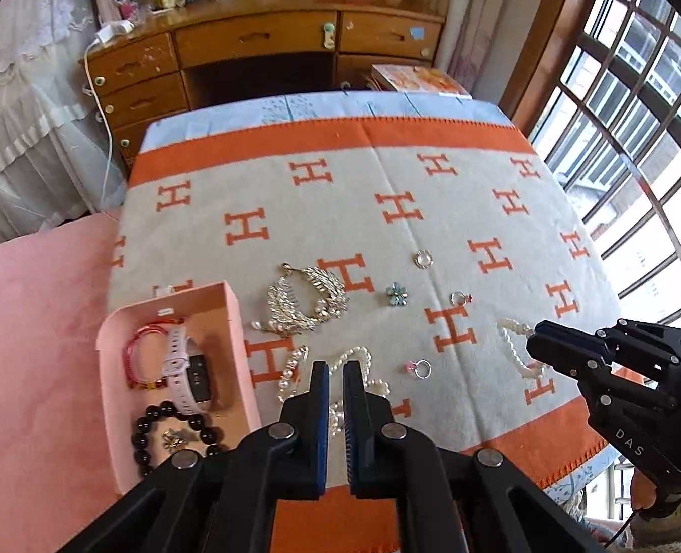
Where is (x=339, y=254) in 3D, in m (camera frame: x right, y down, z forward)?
(0.000, -0.022, 0.313)

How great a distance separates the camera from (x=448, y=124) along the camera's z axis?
0.447 m

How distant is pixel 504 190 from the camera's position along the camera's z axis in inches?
15.18

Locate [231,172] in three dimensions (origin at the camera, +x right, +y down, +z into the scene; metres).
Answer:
(-0.136, -0.133, 0.358)

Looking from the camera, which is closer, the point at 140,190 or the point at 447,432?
the point at 447,432

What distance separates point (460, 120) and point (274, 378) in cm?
49.1

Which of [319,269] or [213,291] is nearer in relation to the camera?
[213,291]

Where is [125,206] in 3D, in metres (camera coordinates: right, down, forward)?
(-0.277, -0.096, 0.325)

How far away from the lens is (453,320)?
0.948 ft

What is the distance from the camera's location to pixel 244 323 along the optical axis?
27.2 centimetres

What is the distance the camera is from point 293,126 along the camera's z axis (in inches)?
16.04

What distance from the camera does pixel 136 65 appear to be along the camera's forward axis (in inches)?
24.97

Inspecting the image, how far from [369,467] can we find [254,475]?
0.096ft

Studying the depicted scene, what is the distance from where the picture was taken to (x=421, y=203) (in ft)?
1.167

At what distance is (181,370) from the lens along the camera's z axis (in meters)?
0.193

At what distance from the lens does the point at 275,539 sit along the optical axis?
18.4cm

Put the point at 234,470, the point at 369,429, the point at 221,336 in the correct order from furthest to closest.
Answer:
1. the point at 221,336
2. the point at 369,429
3. the point at 234,470

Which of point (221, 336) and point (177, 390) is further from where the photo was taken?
point (221, 336)

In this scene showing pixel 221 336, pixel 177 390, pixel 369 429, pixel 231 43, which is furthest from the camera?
pixel 231 43

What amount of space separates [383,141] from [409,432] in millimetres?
404

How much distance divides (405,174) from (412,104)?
0.642ft

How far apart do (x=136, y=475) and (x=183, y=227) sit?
0.264 metres

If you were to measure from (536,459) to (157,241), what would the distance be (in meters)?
0.470
